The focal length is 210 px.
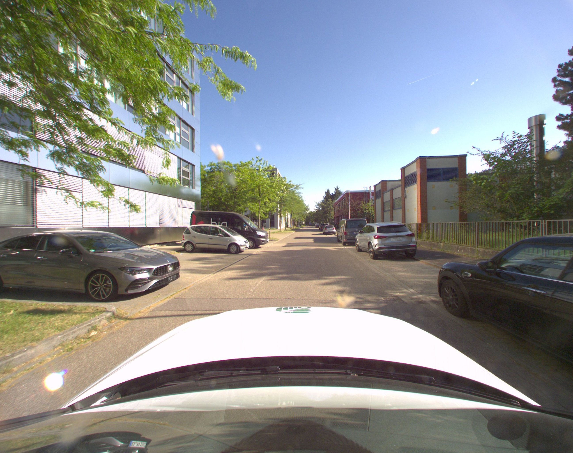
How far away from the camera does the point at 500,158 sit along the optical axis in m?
12.0

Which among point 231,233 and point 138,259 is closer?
point 138,259

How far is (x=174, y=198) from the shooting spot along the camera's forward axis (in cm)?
1655

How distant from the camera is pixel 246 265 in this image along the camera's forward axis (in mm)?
8259

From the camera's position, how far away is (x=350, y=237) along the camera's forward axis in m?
15.2

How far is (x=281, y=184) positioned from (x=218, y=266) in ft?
53.4

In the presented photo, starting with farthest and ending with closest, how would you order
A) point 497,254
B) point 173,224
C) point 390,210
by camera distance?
point 390,210 > point 173,224 > point 497,254

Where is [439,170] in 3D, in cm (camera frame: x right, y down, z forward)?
(1105, -398, 1588)

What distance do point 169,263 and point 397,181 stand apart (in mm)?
24718

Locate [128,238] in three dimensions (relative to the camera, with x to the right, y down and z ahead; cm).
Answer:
(-465, 37, 617)

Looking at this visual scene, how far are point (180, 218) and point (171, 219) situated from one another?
1.19 m

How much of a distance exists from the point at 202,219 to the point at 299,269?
9.94 m

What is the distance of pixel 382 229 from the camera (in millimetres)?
9131

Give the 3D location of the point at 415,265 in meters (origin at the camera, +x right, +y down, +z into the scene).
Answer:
(4.46, 1.43, 7.66)

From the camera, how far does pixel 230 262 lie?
915cm

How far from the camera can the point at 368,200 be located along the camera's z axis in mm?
47797

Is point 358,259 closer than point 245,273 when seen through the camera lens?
No

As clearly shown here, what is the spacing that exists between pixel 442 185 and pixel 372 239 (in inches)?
417

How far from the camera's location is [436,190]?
1585 cm

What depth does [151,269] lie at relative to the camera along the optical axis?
4773 millimetres

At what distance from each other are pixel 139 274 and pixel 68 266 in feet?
5.30

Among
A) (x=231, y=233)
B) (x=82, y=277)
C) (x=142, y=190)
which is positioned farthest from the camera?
(x=142, y=190)
